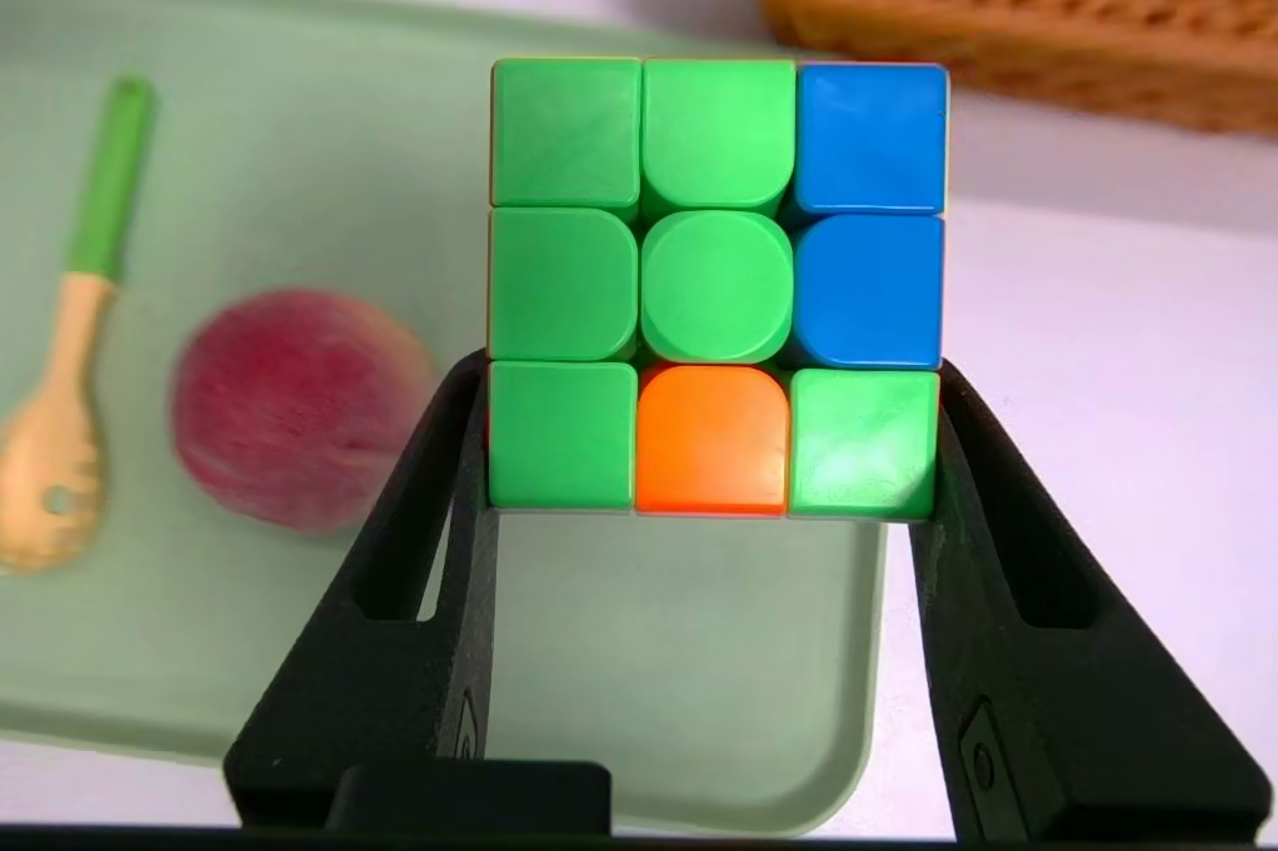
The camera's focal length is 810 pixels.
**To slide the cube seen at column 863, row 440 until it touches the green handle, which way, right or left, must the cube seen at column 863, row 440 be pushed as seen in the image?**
left

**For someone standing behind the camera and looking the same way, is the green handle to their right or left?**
left

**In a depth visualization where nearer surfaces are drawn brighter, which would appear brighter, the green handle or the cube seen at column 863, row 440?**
the cube

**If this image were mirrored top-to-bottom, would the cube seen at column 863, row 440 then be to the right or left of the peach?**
right

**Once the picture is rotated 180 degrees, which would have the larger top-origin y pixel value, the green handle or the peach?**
the green handle

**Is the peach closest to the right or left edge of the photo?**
left

